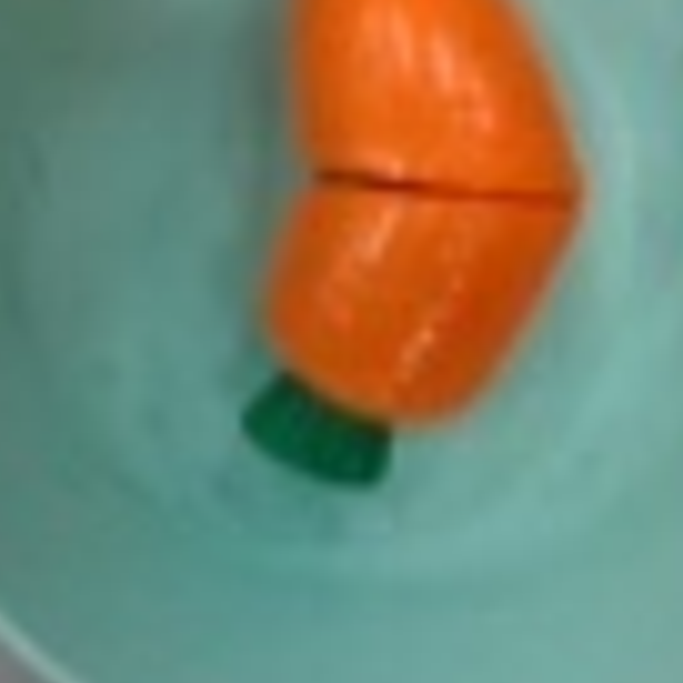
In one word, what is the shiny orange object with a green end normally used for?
Play
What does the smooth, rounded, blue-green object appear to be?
It appears to be a bowl.
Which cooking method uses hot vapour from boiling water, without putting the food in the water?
Steaming
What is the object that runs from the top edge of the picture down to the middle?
It is a toy carrot.
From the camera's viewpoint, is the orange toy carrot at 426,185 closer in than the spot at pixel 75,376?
Yes
